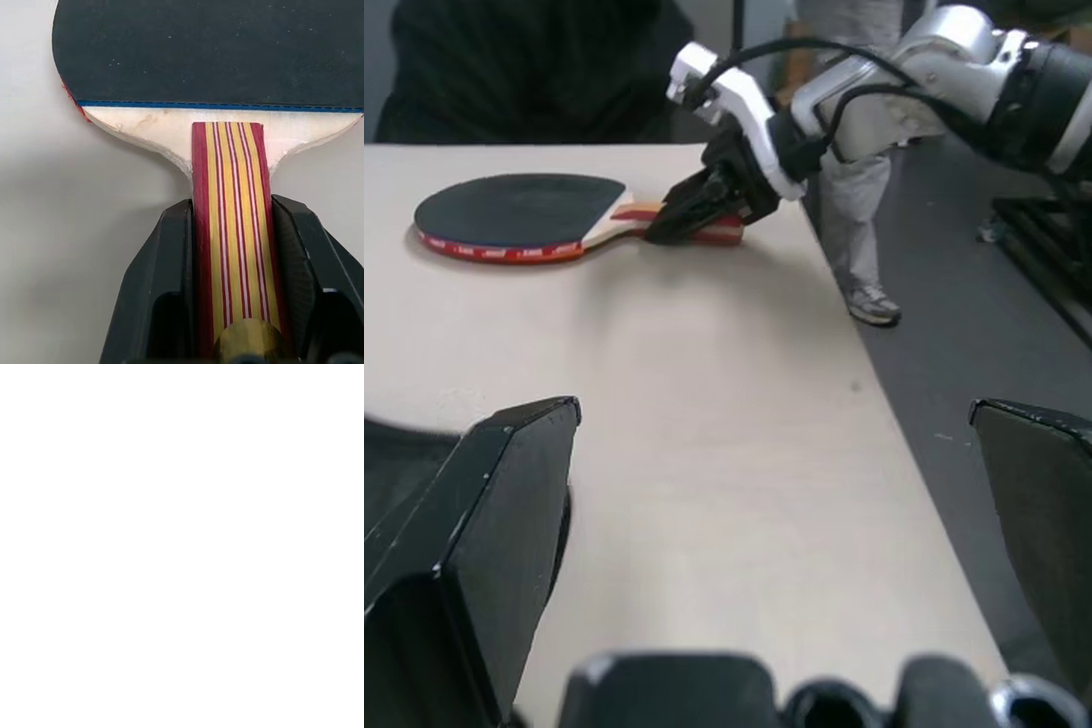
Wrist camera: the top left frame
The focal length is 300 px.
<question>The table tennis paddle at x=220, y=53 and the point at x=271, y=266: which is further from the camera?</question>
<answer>I'd go with the table tennis paddle at x=220, y=53.</answer>
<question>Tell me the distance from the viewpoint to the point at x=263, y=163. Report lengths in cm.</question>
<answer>Its depth is about 9.2 cm.</answer>
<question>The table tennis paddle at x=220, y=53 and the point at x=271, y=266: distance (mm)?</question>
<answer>About 83 mm, straight-line.</answer>
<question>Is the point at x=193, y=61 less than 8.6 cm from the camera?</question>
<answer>nope</answer>
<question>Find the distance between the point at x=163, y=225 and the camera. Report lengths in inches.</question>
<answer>Somewhere near 2.9 in.</answer>
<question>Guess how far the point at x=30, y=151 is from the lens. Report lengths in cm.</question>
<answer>Close to 12.1 cm.</answer>
